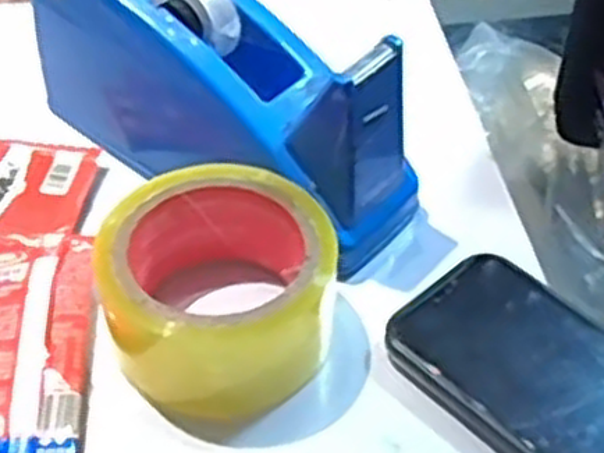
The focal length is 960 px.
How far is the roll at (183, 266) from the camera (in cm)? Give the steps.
Opposite edges: (215, 164), (215, 432)
Actual span ≈ 11.8 cm
Apparent span = 432 - 164 = 268 px
Distance = focal length × actual span / apparent span = 960 × 11.8 / 268 = 42.3 cm
